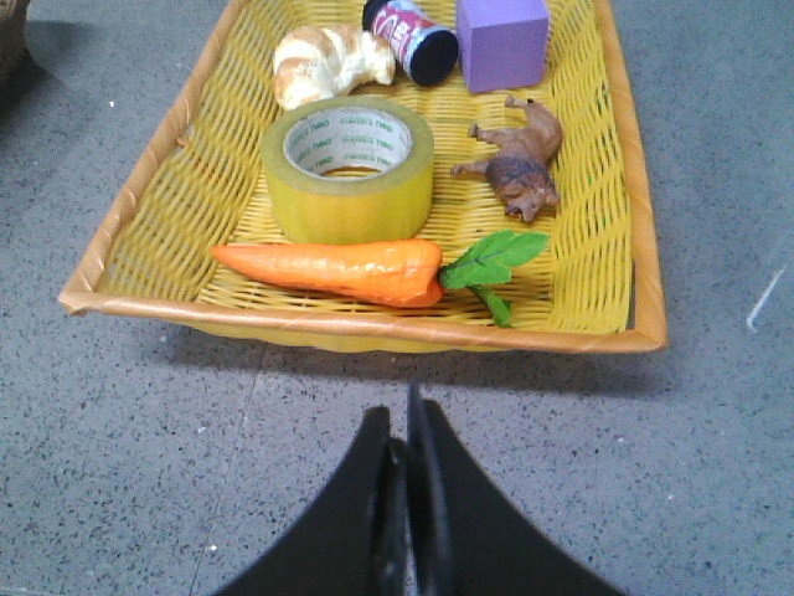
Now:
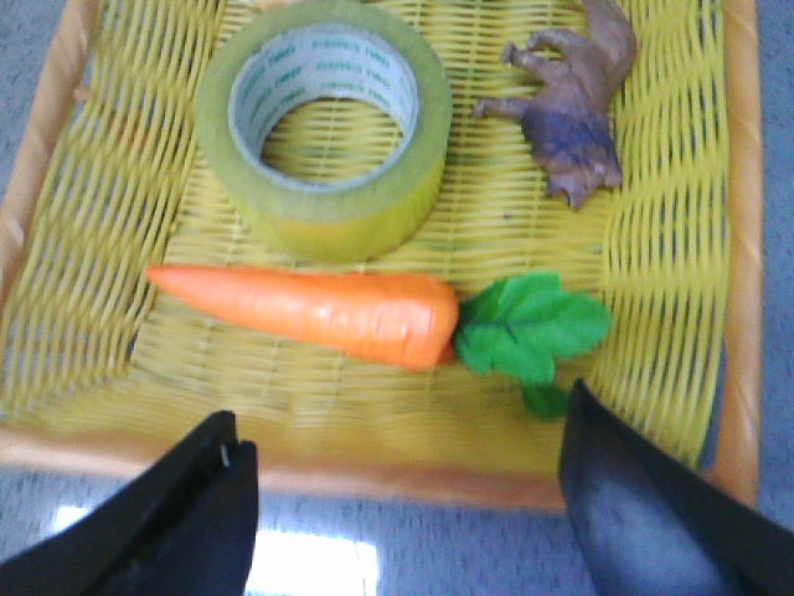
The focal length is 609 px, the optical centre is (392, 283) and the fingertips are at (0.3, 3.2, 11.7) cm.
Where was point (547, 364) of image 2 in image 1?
[506, 271]
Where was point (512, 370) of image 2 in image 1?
[481, 280]
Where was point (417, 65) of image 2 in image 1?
[411, 124]
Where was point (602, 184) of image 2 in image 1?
[545, 202]
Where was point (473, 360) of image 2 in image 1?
[453, 284]
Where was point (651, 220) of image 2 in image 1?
[580, 215]
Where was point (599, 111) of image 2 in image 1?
[538, 159]
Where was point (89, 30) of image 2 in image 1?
[192, 112]
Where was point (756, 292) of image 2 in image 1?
[650, 224]
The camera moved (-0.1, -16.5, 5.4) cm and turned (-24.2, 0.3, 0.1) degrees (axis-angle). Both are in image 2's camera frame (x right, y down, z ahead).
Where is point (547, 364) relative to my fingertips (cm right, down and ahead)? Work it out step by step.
Match in image 1: (506, 271)
Lens distortion: small
Corrected for the turn = (506, 271) rotated by (24.2, -0.3, -0.1) degrees = (514, -5)
Parallax in y = -5 − 364 = -369 px
Pixels from centre = -5 − 283 = -288 px
Depth = (focal length × move down − pixels from centre × move ahead) / parallax = (609 × (-16.5) − (-288) × 5.4) / (-369) = (-10048.5 − (-1555.2)) / (-369) = -8493.3 / (-369) = 23.0 cm
Right of the camera = (x − centre x) × depth / focal length = (547 − 392) × 23.0 / 609 = 5.9 cm
Down from the camera = (y − centre y) × depth / focal length = (364 − 283) × 23.0 / 609 = 3.1 cm
Offset = (right, down, depth) − fingertips = (5.9, 3.1, 23.0) − (0.3, 3.2, 11.7) = (5.6, -0.1, 11.3) cm
Between the fingers? no
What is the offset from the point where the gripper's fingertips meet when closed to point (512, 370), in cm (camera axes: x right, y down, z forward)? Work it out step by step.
Match in image 1: (481, 280)
Lens distortion: small
Corrected for the turn = (481, 280) rotated by (24.2, -0.3, -0.1) degrees = (486, 6)
Parallax in y = 6 − 370 = -364 px
Pixels from centre = 6 − 283 = -277 px
Depth = (focal length × move down − pixels from centre × move ahead) / parallax = (609 × (-16.5) − (-277) × 5.4) / (-364) = (-10048.5 − (-1495.8)) / (-364) = -8552.7 / (-364) = 23.5 cm
Right of the camera = (x − centre x) × depth / focal length = (512 − 392) × 23.5 / 609 = 4.6 cm
Down from the camera = (y − centre y) × depth / focal length = (370 − 283) × 23.5 / 609 = 3.4 cm
Offset = (right, down, depth) − fingertips = (4.6, 3.4, 23.5) − (0.3, 3.2, 11.7) = (4.3, 0.2, 11.8) cm
Between the fingers? no
